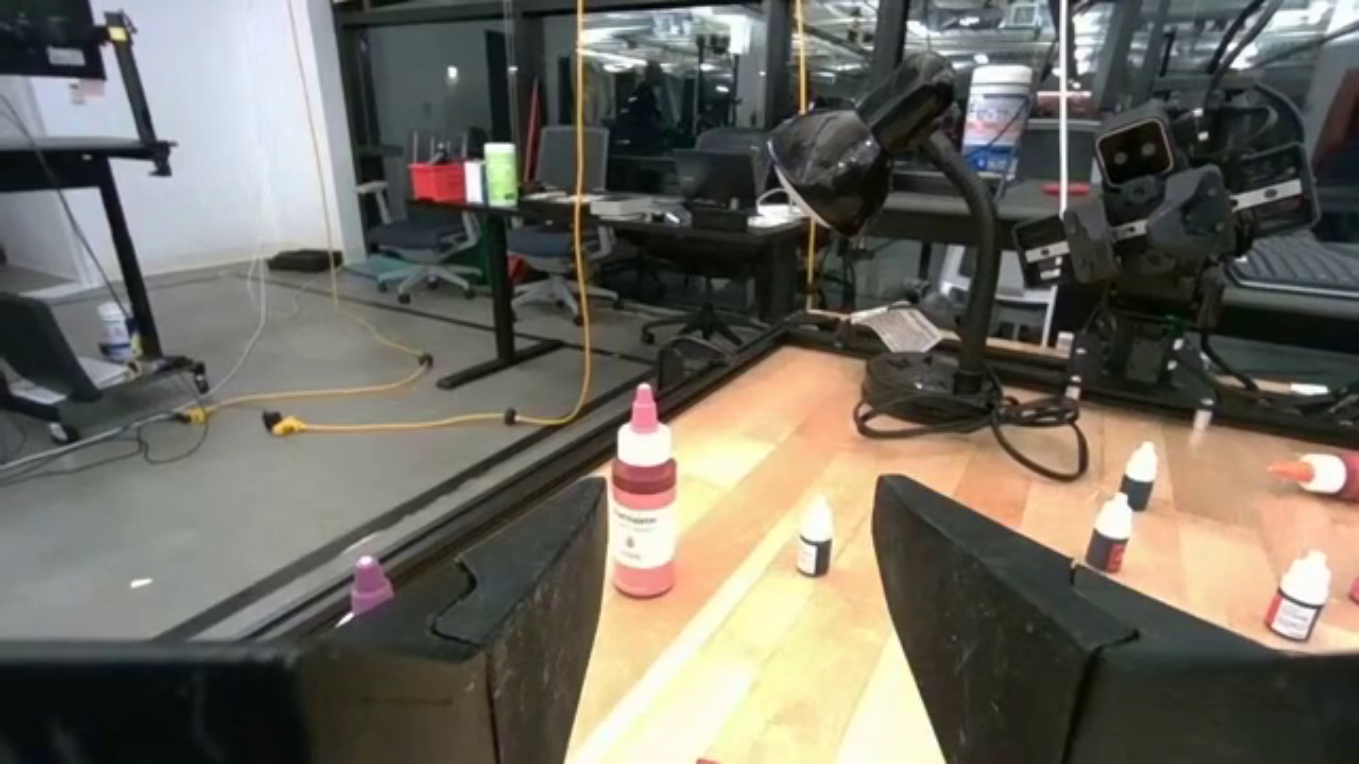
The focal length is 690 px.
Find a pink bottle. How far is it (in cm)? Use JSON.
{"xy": [644, 465], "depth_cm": 35.5}
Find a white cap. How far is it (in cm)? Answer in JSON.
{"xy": [818, 529], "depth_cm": 39.6}
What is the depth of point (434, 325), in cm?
372.5
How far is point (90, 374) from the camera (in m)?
2.463
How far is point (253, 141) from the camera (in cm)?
419.6
